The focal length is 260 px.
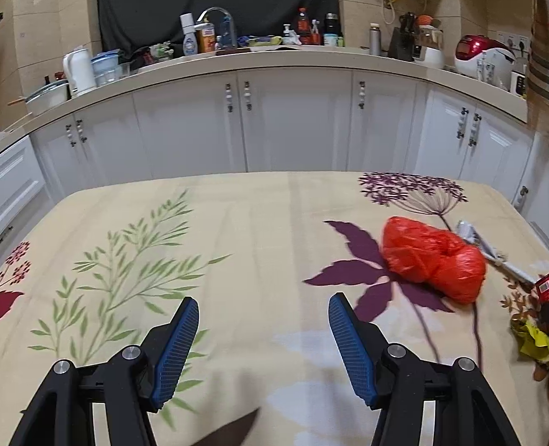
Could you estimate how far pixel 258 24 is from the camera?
1.145 m

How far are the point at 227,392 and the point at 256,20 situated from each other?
1.615m

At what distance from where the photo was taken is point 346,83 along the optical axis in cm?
86.0

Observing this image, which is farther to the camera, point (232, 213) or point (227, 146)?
point (227, 146)

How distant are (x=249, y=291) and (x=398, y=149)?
1098mm

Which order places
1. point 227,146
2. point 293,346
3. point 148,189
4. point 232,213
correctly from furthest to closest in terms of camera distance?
1. point 227,146
2. point 148,189
3. point 232,213
4. point 293,346

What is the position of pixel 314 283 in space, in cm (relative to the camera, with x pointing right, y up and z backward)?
(3.2, -4.7, -19.6)

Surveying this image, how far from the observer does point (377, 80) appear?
84.7cm

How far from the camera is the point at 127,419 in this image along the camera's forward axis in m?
0.042

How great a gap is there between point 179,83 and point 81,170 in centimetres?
66.2

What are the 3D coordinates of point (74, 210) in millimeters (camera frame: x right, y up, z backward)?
(-315, 25, -316)

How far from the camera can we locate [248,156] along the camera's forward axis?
3.427 ft

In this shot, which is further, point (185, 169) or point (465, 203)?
point (185, 169)

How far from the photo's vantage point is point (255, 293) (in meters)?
0.190

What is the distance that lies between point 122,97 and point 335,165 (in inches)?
37.75

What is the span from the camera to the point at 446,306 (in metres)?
0.164

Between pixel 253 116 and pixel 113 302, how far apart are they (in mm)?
900

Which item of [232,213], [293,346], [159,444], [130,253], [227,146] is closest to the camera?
[159,444]

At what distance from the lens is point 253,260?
0.219 meters

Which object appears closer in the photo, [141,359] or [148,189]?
[141,359]

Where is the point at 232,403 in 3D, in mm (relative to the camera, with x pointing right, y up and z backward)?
(-24, -106, -122)

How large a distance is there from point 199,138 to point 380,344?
40.81 inches

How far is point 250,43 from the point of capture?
3.878ft
